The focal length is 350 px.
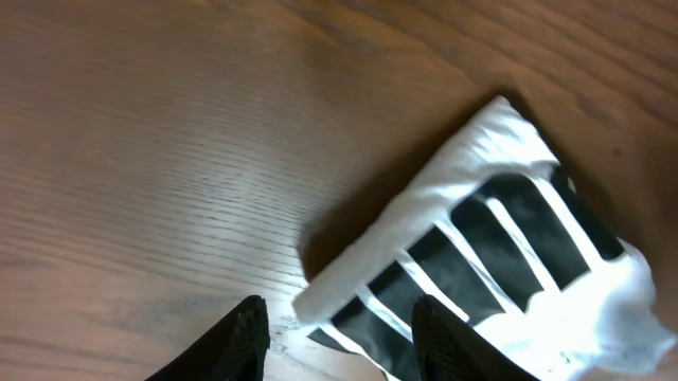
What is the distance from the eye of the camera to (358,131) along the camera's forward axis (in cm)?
22.1

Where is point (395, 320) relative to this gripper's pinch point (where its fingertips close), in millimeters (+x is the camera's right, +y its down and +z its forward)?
(31, 38, 95)

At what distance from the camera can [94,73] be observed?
0.636 ft

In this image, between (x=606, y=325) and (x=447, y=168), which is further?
(x=606, y=325)

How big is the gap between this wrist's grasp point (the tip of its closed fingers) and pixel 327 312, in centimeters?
9.9

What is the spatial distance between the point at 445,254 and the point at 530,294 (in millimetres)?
61

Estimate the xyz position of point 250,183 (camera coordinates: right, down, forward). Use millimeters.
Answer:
(-59, -5, 224)

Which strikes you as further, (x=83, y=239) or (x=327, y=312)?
(x=83, y=239)

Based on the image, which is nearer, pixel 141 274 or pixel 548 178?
pixel 548 178

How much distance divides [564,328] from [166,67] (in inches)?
11.54

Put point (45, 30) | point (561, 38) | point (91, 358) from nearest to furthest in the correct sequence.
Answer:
1. point (45, 30)
2. point (561, 38)
3. point (91, 358)

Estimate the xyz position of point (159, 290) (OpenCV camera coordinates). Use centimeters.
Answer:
(-12.8, 7.0, 24.0)

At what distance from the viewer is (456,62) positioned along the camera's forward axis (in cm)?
21.4

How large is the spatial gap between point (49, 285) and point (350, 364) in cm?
22.4

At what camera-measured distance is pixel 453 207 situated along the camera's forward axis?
18.5cm

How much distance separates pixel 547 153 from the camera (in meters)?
0.195

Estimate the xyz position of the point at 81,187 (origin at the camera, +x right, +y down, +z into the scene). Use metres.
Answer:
(-0.162, -0.002, 0.212)

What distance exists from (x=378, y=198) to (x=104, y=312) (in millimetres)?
209

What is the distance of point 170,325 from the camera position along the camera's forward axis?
24.9 cm

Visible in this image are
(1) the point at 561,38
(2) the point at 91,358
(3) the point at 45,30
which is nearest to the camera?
(3) the point at 45,30

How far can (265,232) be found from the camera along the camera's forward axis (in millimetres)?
235

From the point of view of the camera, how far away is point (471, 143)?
0.644 ft

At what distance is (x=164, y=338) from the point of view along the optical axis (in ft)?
0.827

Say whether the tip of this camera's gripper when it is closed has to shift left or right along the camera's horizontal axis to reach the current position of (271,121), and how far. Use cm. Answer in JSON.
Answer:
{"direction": "left", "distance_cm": 4.2}

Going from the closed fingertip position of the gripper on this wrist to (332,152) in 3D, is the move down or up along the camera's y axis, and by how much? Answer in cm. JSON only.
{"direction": "up", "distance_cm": 5.9}

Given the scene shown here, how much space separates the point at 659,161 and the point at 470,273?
188 mm
